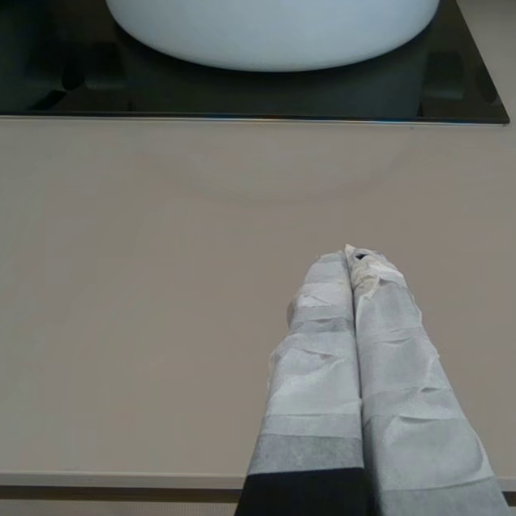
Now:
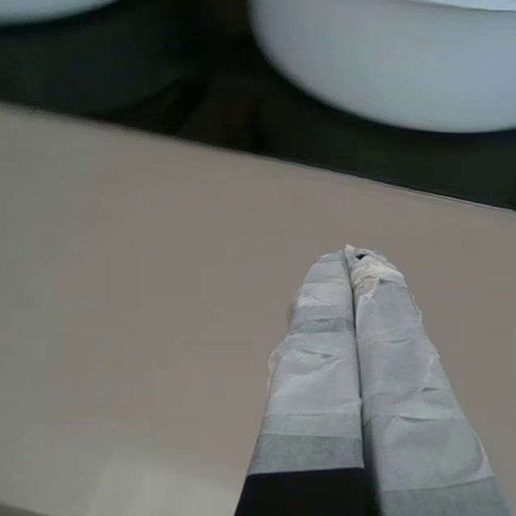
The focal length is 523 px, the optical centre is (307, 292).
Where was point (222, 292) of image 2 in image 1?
[115, 231]
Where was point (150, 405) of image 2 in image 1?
[49, 342]
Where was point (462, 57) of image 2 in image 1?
out of view
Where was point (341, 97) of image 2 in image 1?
[207, 55]
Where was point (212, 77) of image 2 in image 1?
[77, 62]
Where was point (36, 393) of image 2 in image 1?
out of view
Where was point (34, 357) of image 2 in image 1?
out of view
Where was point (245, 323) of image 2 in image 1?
[143, 252]
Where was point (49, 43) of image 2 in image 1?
out of view
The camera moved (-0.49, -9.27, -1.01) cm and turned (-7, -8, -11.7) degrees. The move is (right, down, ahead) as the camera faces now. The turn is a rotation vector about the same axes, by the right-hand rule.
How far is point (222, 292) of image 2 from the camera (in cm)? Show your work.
Match in image 1: (115, 231)
Lens distortion: small
Without the rotation = (115, 231) rotated by (7, 8, 11.7) degrees = (212, 139)
Parallax in y = 139 - 292 = -153 px
Pixels from centre = 139 - 292 = -153 px
Depth = (focal length * move down - pixels from centre * move ahead) / parallax = (523 * (-9.27) - (-153) * (-1.01)) / (-153) = (-4848.21 - 154.53) / (-153) = -5002.74 / (-153) = 32.7 cm
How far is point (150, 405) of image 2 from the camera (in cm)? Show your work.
Match in image 1: (49, 342)
Lens distortion: small
Without the rotation = (49, 342) rotated by (7, 8, 11.7) degrees = (136, 234)
Parallax in y = 234 - 405 = -171 px
Pixels from centre = 234 - 292 = -58 px
Depth = (focal length * move down - pixels from centre * move ahead) / parallax = (523 * (-9.27) - (-58) * (-1.01)) / (-171) = (-4848.21 - 58.58) / (-171) = -4906.79 / (-171) = 28.7 cm
